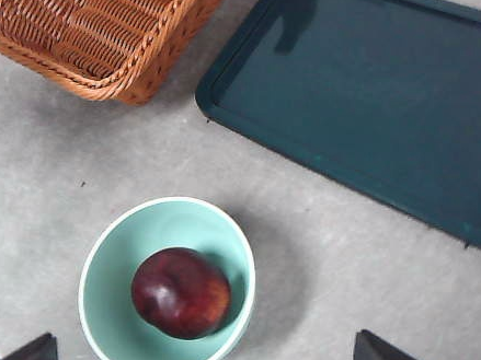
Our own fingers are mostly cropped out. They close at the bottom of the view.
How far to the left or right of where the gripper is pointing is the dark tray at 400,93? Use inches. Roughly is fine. Estimate: 6 in right.
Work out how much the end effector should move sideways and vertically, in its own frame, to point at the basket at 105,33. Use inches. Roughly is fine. It's 4 in left and 3 in up.
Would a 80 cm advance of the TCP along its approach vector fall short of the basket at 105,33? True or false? false
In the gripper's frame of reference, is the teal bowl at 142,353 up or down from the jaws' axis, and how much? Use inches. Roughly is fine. The gripper should go 5 in down.
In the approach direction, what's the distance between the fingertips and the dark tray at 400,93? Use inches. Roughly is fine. That'd be 11 in.
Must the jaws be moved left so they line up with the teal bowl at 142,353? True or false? true
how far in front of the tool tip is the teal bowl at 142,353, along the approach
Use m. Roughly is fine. Roughly 0.17 m ahead of the tips.
